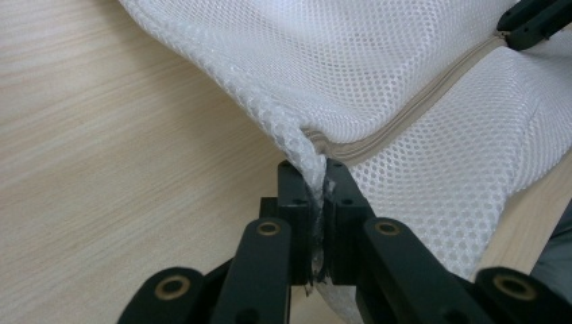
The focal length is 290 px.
Does the camera see pixel (408, 115) from a shorter distance than pixel (172, 19)?
Answer:
no
Would you say pixel (119, 92) sits under 330 mm away from the camera?
Answer:
yes
Tell me: pixel (169, 33) or pixel (552, 18), which is nearer the camera? Answer in a sentence.
Answer:
Pixel (169, 33) is closer.
